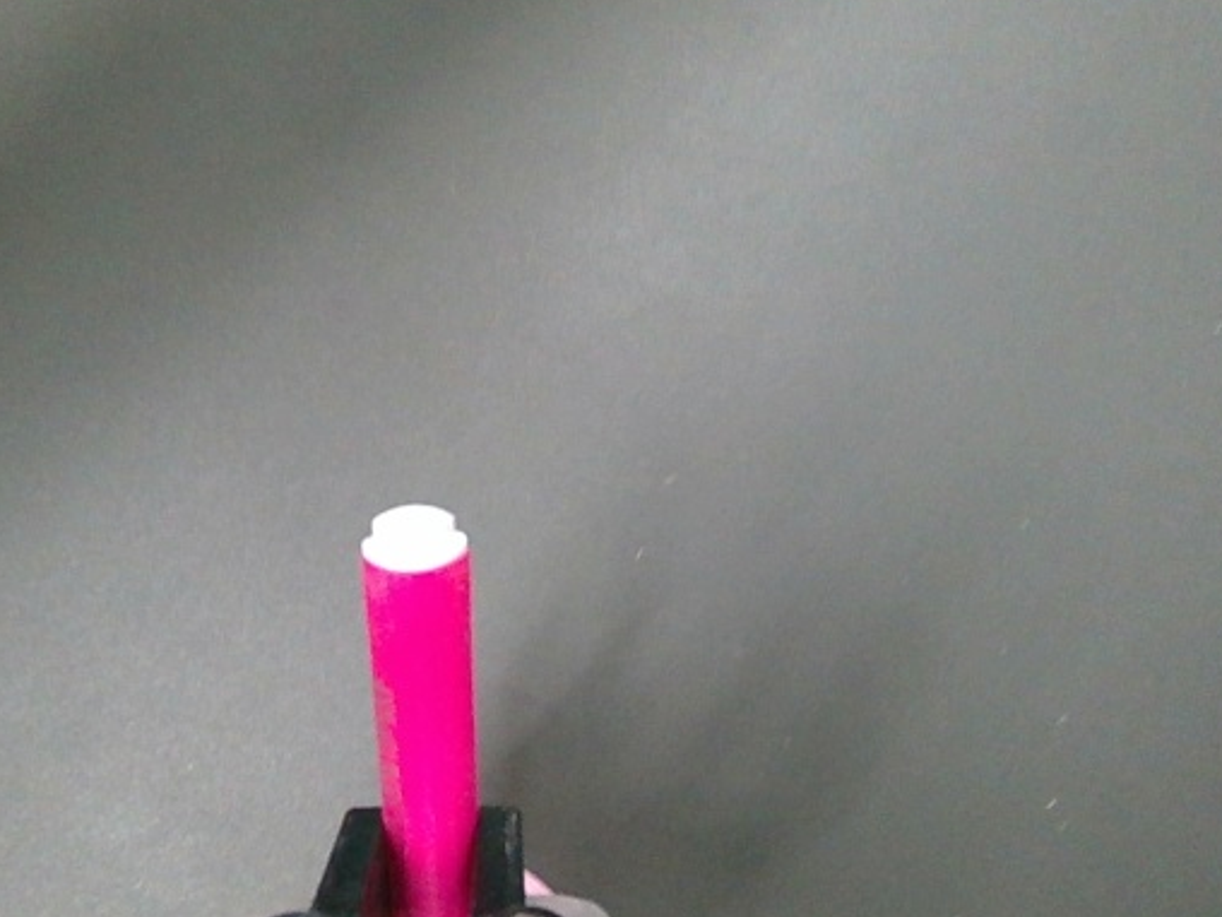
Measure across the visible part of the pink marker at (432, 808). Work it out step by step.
Physical size: about 1.4 cm
Endpoints: (384, 812), (477, 805)
Size in pixels = sqrt((477 - 384)^2 + (812 - 805)^2) = 93 px
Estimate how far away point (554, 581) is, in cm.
29.9
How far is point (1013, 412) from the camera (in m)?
0.326
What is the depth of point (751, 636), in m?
0.302
